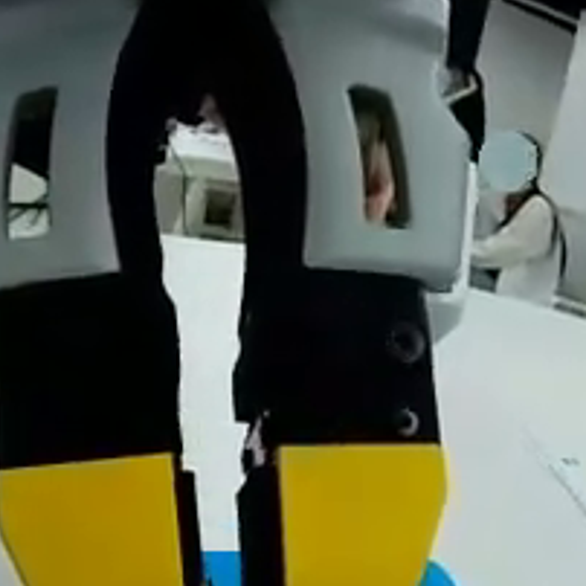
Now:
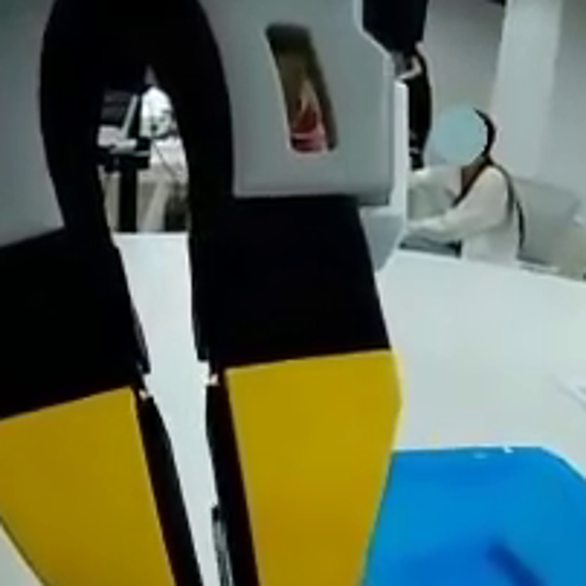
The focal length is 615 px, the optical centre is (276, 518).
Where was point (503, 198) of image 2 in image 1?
[547, 230]
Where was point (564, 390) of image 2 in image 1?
[540, 456]
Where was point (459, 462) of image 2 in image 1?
hidden
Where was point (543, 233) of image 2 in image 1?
out of view
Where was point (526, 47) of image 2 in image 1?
out of view
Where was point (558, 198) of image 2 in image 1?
out of view
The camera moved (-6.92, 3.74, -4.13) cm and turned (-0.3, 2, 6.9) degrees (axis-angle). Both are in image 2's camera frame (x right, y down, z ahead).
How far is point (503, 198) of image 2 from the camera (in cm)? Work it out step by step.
Match in image 1: (547, 230)
Lens distortion: too large to triangulate
Depth by eye: about 190.7 cm
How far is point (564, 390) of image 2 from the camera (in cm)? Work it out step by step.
Match in image 1: (540, 456)
Lens distortion: too large to triangulate
Depth by eye: about 46.2 cm
